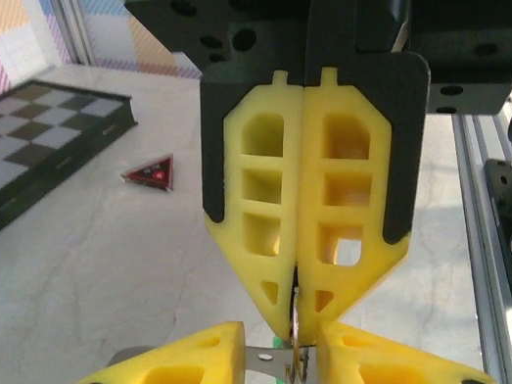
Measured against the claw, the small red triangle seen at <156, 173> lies left.
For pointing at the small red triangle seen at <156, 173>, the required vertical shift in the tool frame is down.
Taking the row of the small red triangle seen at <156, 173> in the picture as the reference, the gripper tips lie below it.
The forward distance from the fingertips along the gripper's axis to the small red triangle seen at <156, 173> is 0.35 metres.
